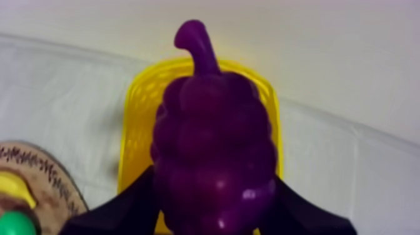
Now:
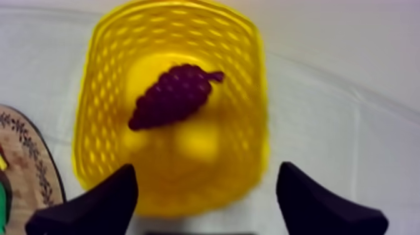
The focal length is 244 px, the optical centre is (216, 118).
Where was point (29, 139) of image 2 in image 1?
[59, 180]
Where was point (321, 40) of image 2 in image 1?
[327, 88]
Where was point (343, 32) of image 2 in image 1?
[348, 82]
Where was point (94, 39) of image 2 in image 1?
[128, 101]
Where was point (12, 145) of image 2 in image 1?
[40, 185]
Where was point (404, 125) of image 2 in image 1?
[398, 155]
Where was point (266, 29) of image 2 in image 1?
[279, 78]
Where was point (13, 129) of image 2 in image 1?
[41, 169]
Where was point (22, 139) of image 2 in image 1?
[51, 179]
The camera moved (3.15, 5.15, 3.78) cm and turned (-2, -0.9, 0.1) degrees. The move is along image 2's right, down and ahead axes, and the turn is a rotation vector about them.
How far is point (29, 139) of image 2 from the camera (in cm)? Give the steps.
In image 1: (59, 180)
Lens distortion: too large to triangulate
Depth by eye ≈ 25.6 cm
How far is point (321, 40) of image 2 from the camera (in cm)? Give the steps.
In image 1: (327, 88)
Lens distortion: too large to triangulate
Depth by eye ≈ 31.5 cm
